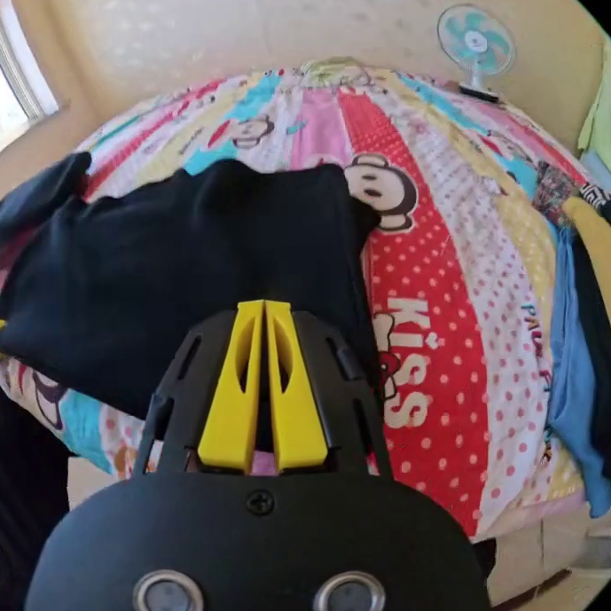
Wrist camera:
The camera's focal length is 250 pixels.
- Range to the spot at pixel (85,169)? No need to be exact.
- 18 inches or so.
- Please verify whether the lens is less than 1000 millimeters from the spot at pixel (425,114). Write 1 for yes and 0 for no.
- 1
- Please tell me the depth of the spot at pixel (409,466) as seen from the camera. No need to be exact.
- I'd estimate 6 inches.
